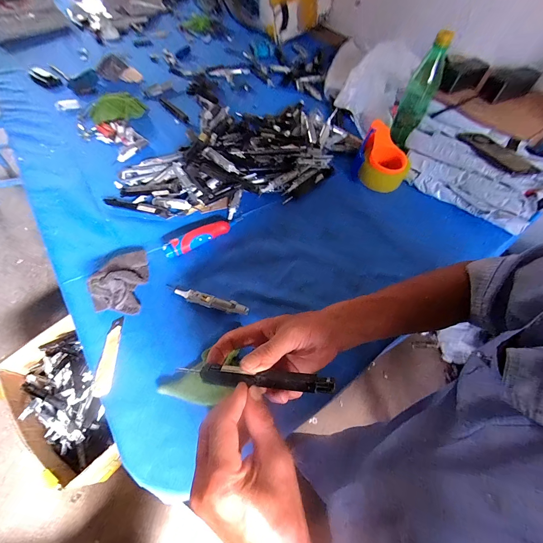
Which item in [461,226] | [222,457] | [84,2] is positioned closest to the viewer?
[222,457]

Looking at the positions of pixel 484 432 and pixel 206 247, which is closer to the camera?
pixel 484 432

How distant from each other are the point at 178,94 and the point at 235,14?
57.1 cm

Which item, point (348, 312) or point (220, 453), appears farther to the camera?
point (348, 312)

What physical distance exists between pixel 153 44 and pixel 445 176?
42.90 inches

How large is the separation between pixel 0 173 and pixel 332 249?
6.328 ft

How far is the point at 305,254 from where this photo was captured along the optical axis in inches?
20.04

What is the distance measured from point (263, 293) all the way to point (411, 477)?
304mm

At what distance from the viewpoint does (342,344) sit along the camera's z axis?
33.4cm

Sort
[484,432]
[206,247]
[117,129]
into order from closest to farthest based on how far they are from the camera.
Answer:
[484,432], [206,247], [117,129]

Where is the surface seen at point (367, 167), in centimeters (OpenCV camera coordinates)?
(21.7, -23.6, 61.3)

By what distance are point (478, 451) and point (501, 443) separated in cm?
2.6

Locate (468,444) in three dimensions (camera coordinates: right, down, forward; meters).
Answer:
(0.197, 0.173, 0.272)

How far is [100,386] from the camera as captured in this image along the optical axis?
38.0cm

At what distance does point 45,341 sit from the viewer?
0.865 metres

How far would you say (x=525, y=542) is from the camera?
19.9 cm

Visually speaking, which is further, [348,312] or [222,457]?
[348,312]

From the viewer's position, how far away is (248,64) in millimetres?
903

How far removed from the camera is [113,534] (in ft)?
2.502

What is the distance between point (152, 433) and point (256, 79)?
0.981 meters

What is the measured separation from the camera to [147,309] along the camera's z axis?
0.446 meters

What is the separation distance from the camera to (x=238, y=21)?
107.6cm

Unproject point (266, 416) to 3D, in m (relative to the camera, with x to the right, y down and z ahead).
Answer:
(-0.005, 0.132, 0.247)
